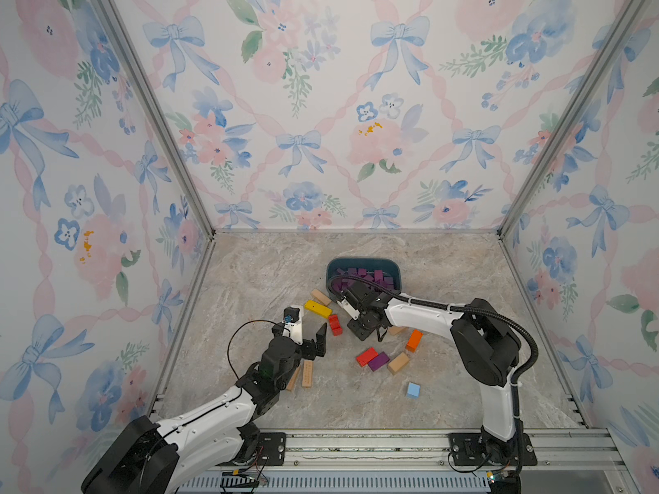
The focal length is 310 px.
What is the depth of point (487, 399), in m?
0.59
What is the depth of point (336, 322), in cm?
97.2
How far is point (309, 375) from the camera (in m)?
0.87
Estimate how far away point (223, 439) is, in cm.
60.7
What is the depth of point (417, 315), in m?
0.61
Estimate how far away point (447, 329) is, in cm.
55.2
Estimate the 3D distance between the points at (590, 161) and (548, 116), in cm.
18.6
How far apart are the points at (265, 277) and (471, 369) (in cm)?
75.1
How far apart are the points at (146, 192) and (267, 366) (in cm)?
62.8
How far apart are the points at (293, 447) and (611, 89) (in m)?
1.21
